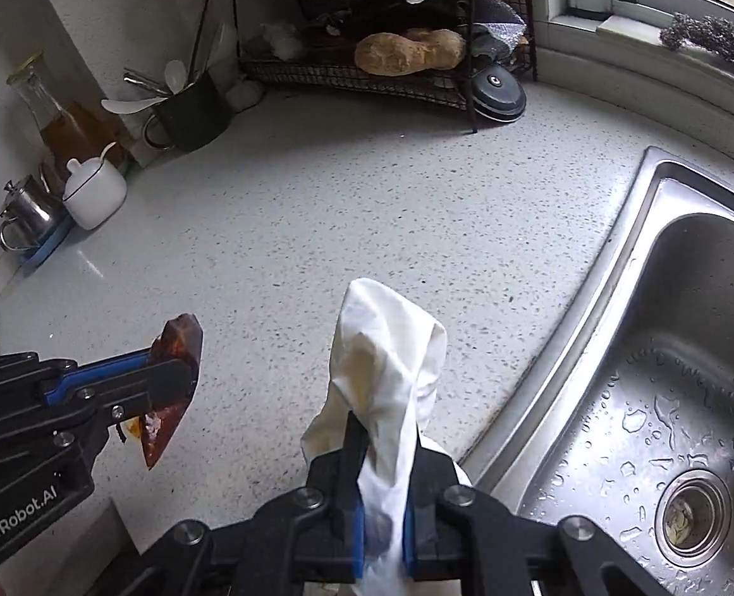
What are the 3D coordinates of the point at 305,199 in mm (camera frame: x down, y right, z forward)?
(-83, -52, 311)

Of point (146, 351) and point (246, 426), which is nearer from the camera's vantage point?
point (146, 351)

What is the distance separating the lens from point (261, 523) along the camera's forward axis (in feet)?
0.22

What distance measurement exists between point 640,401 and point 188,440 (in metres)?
0.41

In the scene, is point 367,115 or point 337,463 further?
point 367,115

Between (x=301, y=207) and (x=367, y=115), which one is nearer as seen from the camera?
(x=301, y=207)

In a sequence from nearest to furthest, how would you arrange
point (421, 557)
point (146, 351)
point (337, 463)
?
point (421, 557) → point (337, 463) → point (146, 351)

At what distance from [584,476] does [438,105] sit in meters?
0.39

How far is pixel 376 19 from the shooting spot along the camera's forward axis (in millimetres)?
293

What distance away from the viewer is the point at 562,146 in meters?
0.28

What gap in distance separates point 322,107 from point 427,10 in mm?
177

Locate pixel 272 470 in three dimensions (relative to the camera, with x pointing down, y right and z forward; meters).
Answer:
(0.092, -0.052, 0.188)

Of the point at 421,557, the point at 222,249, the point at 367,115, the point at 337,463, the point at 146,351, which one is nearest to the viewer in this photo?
the point at 421,557

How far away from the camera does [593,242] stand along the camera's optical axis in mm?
216

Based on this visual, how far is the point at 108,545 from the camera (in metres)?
0.18

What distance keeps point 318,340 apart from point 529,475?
0.14 meters

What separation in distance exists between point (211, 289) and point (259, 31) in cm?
41.4

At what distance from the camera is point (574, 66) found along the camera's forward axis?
0.993 ft

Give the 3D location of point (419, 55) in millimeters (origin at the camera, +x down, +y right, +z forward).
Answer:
(-202, 41, 271)

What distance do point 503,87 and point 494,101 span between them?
0.02 metres

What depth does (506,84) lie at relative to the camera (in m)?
0.30

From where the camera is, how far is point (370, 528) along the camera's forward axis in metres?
0.08

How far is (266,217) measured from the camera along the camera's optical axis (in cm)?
31.1
